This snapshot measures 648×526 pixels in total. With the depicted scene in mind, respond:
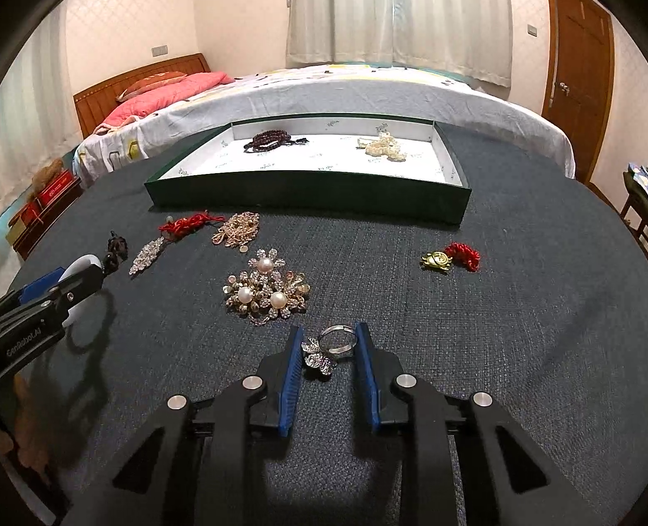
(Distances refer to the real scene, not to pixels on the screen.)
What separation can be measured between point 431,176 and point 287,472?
0.275m

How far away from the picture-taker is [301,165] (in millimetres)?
275

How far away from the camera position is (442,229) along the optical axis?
0.183m

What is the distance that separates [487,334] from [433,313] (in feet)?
0.117

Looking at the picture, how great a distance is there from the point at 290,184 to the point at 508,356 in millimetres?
196

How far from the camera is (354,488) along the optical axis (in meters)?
0.074

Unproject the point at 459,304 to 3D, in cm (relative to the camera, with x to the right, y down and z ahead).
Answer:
(8.1, 2.4, 13.4)

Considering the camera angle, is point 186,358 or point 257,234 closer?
point 186,358

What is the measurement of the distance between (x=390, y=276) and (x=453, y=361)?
65mm

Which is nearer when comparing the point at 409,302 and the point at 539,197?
the point at 409,302

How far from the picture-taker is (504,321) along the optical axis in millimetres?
122

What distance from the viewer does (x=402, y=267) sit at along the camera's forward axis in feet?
0.520

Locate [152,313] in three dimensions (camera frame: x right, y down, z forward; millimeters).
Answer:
(-121, 34, 146)

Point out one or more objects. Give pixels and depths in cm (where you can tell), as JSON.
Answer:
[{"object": "green box", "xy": [309, 196], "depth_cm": 20.3}, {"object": "pearl brooch", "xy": [266, 289], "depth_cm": 13.9}, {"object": "silver crystal ring", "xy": [331, 351]}, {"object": "red-and-gold charm", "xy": [450, 256], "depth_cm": 15.7}, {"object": "dark bead bracelet", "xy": [268, 140]}, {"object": "crystal drop", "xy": [146, 250], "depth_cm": 18.1}]

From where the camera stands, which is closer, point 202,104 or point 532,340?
point 532,340

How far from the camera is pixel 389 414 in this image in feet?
0.201

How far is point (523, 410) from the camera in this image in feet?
0.271

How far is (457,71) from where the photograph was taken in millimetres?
1198
